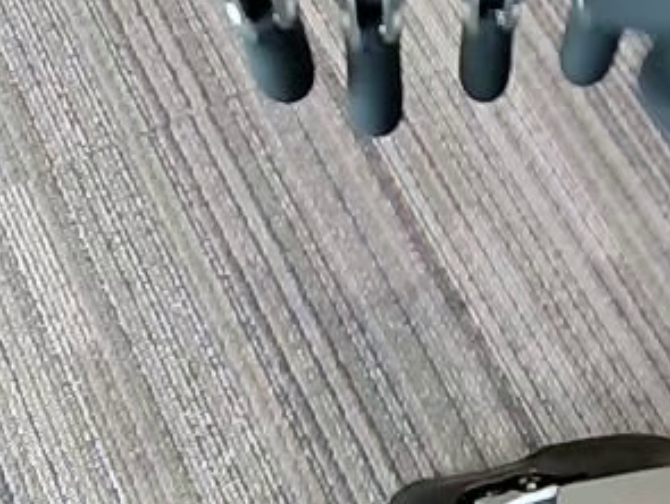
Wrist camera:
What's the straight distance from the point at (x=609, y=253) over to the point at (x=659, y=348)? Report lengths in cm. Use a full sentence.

The point at (x=659, y=348) lies at a distance from the point at (x=609, y=253) of about 6.9cm.

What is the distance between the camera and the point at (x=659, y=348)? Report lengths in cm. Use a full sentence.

The camera is separated from the point at (x=659, y=348) by 41.5cm.

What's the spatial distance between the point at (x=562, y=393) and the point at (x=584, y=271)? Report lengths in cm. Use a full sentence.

From the point at (x=562, y=393) to the point at (x=584, y=271) it is 8.1cm.

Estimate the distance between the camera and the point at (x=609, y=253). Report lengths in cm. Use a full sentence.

From where the picture was taken, the point at (x=609, y=253) is about 43.4cm away.

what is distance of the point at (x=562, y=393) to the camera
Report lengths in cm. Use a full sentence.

The image puts the point at (x=562, y=393) at a depth of 41.5cm.

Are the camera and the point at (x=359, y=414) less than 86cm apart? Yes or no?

yes

